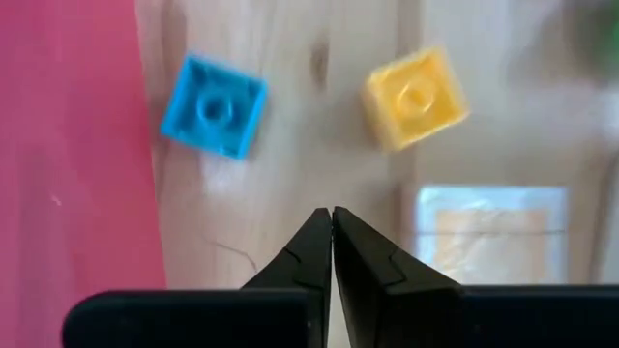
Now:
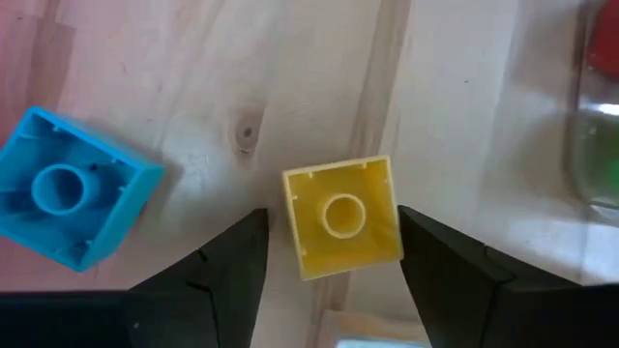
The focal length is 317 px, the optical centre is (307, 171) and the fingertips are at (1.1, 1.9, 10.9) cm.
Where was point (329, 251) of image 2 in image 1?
[407, 129]
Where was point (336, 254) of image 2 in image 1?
[413, 129]
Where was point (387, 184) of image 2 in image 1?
[444, 65]
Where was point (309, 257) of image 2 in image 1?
[400, 130]
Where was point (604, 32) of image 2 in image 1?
out of view
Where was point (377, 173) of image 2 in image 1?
[434, 60]
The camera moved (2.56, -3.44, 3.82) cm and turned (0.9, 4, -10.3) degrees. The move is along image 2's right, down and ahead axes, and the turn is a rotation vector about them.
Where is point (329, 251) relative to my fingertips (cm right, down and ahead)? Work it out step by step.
Same point in image 1: (407, 129)
Lens distortion: small
Corrected for the turn = (407, 129) rotated by (-0.9, -4, 10.3) degrees = (388, 151)
Disparity in y = 151 - 251 = -100 px
Pixels from centre = 151 - 171 = -20 px
Depth = (focal length · move down - pixels from centre · move ahead) / disparity = (317 · (-3.44) - (-20) · 3.82) / (-100) = (-1090.48 - (-76.4)) / (-100) = -1014.08 / (-100) = 10.1 cm
Right of the camera = (x - centre x) · depth / focal length = (329 - 307) · 10.1 / 317 = 0.7 cm
Down from the camera = (y - centre y) · depth / focal length = (251 - 171) · 10.1 / 317 = 2.5 cm
From the fingertips = (right, down, depth) - fingertips = (0.7, 2.5, 10.1) - (1.1, 1.9, 10.9) = (-0.4, 0.6, -0.8) cm
Between the fingers? yes
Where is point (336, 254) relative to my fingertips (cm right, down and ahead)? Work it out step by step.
Same point in image 1: (413, 129)
Lens distortion: small
Corrected for the turn = (413, 129) rotated by (-0.9, -4, 10.3) degrees = (394, 152)
Disparity in y = 152 - 254 = -102 px
Pixels from centre = 152 - 171 = -19 px
Depth = (focal length · move down - pixels from centre · move ahead) / disparity = (317 · (-3.44) - (-19) · 3.82) / (-102) = (-1090.48 - (-72.58)) / (-102) = -1017.9 / (-102) = 10.0 cm
Right of the camera = (x - centre x) · depth / focal length = (336 - 307) · 10.0 / 317 = 0.9 cm
Down from the camera = (y - centre y) · depth / focal length = (254 - 171) · 10.0 / 317 = 2.6 cm
From the fingertips = (right, down, depth) - fingertips = (0.9, 2.6, 10.0) - (1.1, 1.9, 10.9) = (-0.2, 0.7, -0.9) cm
Between the fingers? yes
